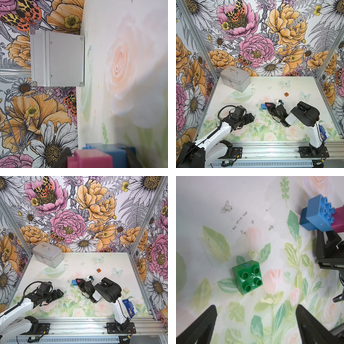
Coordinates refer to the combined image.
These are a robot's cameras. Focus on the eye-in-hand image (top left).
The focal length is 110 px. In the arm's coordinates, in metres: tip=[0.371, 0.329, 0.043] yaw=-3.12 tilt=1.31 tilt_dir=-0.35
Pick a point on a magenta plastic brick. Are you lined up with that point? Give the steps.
Magenta plastic brick: pixel (92, 166)
Where the gripper would land, going straight down: (137, 143)
Error right in the image ~ 0.027 m (measured in the arm's xy plane; from this camera angle, the point appears left of the landing spot)
Error up in the image ~ 0.011 m (measured in the arm's xy plane; from this camera angle, the point appears below the landing spot)
Image right, in the arm's axes = (cos(yaw), sin(yaw)) = (cos(-3.12), sin(-3.12)) = (-1.000, -0.022)
Image up, in the arm's axes = (-sin(yaw), cos(yaw)) = (0.022, -1.000)
Move = error right * image right + error up * image up = 0.027 * (-1.000, -0.022) + 0.011 * (0.022, -1.000) = (-0.027, -0.012) m
New position = tip + move = (0.371, 0.329) + (-0.027, -0.012) = (0.344, 0.317) m
Length of the move = sqrt((-0.027)**2 + (-0.012)**2) = 0.030 m
Lined up (within 0.02 m)? 0.030 >= 0.02, so no
